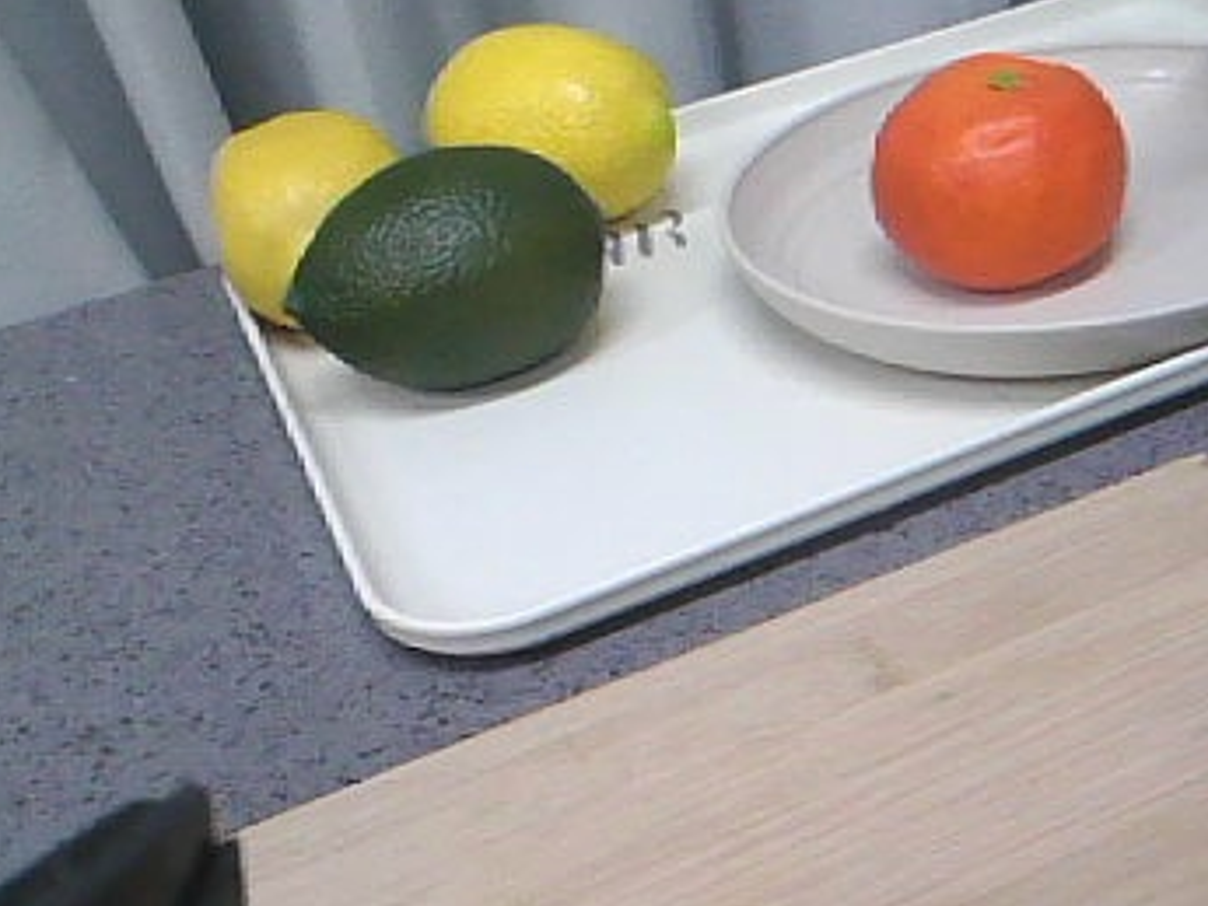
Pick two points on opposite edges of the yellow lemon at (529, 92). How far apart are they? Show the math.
Actual size ~ 7.5 cm
Opposite edges: (451, 59), (673, 154)
Size in the image = sqrt((673 - 451)**2 + (154 - 59)**2) = 241 px
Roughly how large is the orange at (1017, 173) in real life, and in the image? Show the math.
Actual size ~ 6.8 cm
Opposite edges: (873, 173), (1125, 173)
Size in the image = 1125 - 873 = 252 px
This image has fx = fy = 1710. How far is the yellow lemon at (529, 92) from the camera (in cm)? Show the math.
Distance from the camera = focal length * actual size / size in the image = 1710 * 7.5 / 241 = 53.2 cm
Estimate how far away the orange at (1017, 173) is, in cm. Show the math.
Distance from the camera = focal length * actual size / size in the image = 1710 * 6.8 / 252 = 46.1 cm
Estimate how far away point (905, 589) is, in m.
0.362
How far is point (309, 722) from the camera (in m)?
0.376
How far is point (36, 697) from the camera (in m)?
0.397
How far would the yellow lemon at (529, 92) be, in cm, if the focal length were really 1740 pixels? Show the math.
Distance from the camera = focal length * actual size / size in the image = 1740 * 7.5 / 241 = 54.1 cm
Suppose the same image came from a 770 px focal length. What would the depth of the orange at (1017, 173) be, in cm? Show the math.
Distance from the camera = focal length * actual size / size in the image = 770 * 6.8 / 252 = 20.8 cm
